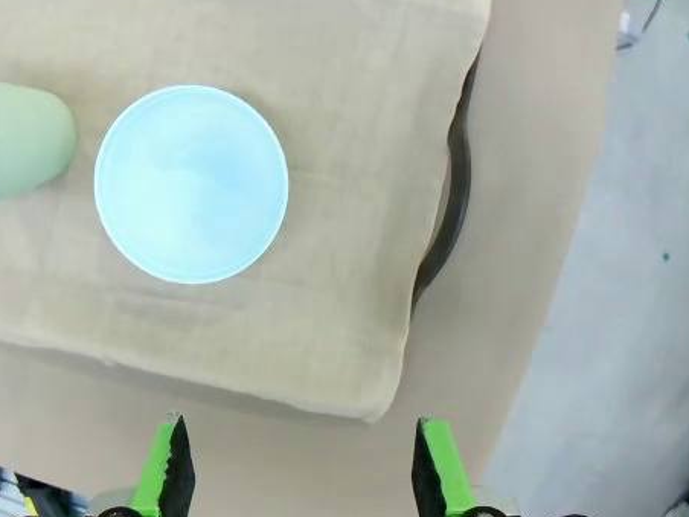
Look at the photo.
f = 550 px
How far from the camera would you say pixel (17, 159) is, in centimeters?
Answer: roughly 25.7cm
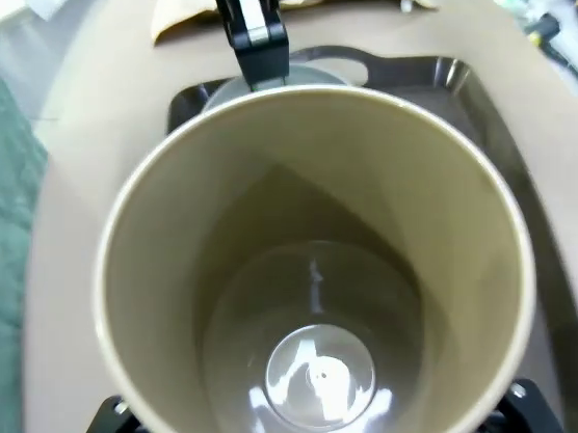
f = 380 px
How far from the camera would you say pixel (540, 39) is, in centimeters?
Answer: roughly 54.7cm
